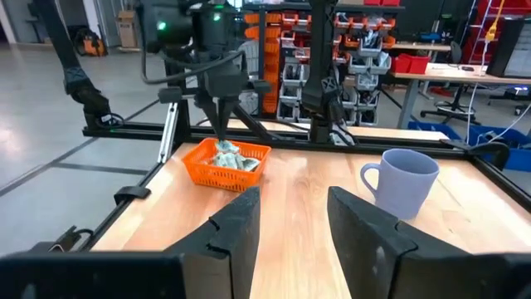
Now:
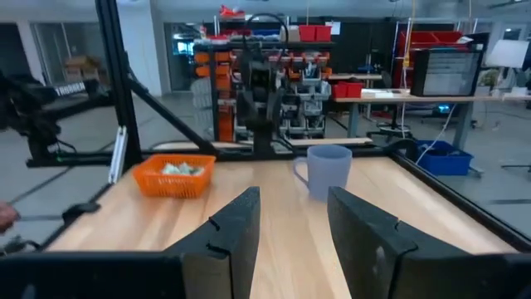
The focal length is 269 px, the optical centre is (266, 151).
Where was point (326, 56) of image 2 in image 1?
[391, 24]
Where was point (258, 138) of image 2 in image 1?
[316, 126]
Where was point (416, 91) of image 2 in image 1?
[494, 70]
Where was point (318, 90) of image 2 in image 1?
[376, 63]
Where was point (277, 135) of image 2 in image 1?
[336, 125]
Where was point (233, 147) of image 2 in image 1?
[287, 132]
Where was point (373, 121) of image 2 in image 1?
[430, 99]
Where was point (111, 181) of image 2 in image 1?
[161, 161]
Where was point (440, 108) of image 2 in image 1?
[517, 89]
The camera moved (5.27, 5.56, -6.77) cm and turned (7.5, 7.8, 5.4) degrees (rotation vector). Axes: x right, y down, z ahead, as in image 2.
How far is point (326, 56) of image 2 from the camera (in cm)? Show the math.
Match in image 1: (391, 24)
Lens distortion: small
With the camera's turn undone = (391, 24) rotated by (-7.5, -7.8, -5.4) degrees = (334, 61)
Shift in x = 334 - 326 = 8 px, too small to triangulate
Estimated depth: about 221.7 cm
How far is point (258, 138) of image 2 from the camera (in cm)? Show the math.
Match in image 1: (316, 126)
Lens distortion: small
With the camera's turn undone = (316, 126) rotated by (-7.5, -7.8, -5.4) degrees = (278, 159)
Shift in y = 159 - 138 = 21 px
Pixels from centre = 159 - 151 = 8 px
Depth = (focal length * move down - pixels from centre * move ahead) / shift = (269 * 5.56 - 8 * (-6.77)) / 21 = (1495.64 - (-54.16)) / 21 = 1549.8 / 21 = 73.8 cm
